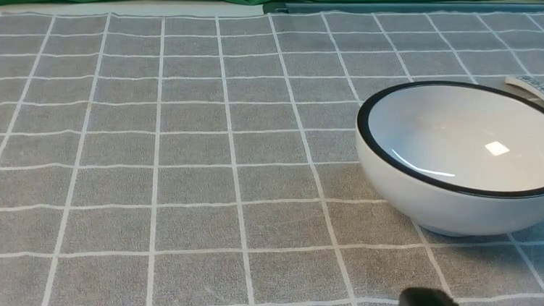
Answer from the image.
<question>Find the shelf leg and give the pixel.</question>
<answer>Shelf leg not found.</answer>
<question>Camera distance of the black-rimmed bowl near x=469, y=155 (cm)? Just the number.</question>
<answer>37.3</answer>
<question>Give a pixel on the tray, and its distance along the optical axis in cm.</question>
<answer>Not in the image.</answer>
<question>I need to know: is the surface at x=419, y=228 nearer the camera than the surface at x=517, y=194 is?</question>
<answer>No.</answer>
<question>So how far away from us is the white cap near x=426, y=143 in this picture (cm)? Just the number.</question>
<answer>Not in frame.</answer>
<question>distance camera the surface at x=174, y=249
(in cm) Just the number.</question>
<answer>33.7</answer>
